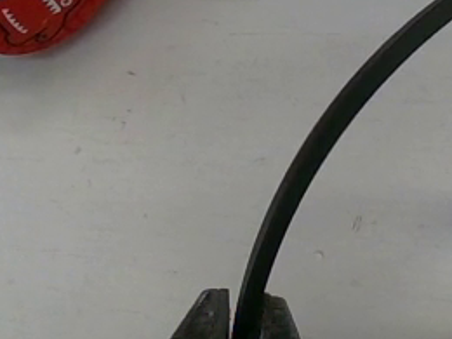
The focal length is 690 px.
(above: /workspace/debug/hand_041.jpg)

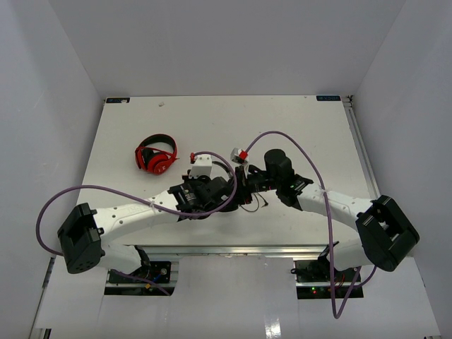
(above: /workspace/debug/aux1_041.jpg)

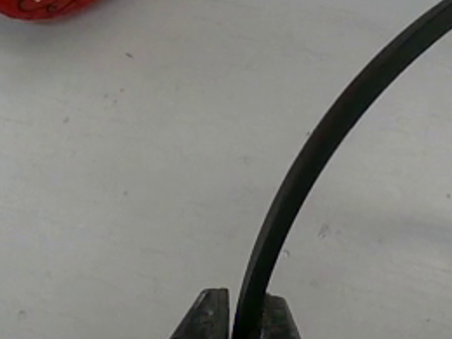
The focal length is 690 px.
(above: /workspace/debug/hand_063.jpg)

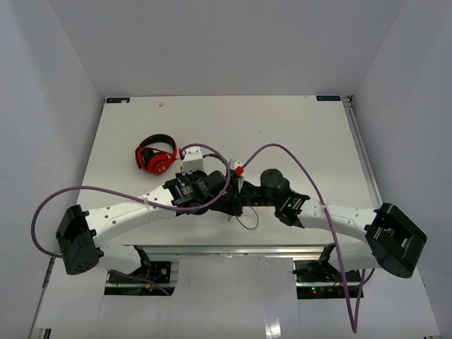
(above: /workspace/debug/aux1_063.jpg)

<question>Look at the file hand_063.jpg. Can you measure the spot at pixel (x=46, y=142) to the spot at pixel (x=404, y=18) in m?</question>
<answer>0.180 m</answer>
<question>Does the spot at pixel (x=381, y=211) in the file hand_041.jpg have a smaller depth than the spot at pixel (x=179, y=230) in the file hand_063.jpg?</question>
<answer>yes</answer>
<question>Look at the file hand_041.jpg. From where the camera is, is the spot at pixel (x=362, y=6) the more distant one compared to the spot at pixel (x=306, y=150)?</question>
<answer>yes</answer>
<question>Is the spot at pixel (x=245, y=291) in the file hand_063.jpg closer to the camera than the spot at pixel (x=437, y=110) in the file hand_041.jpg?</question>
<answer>yes</answer>
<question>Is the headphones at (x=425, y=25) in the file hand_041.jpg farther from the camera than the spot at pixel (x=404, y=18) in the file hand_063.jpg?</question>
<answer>no</answer>
